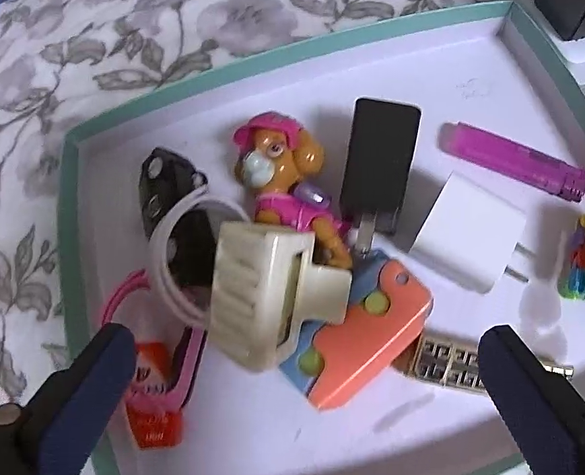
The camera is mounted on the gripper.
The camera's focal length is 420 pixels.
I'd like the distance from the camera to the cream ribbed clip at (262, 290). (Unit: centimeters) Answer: roughly 13.7 centimeters
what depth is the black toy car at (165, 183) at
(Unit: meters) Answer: roughly 0.191 meters
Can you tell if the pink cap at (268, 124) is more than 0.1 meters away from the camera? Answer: yes
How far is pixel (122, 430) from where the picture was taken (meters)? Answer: roughly 0.187 meters
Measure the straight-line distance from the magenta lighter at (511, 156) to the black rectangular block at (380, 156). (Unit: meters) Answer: roughly 0.080 meters
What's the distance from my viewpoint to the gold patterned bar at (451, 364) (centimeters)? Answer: roughly 16.2 centimeters
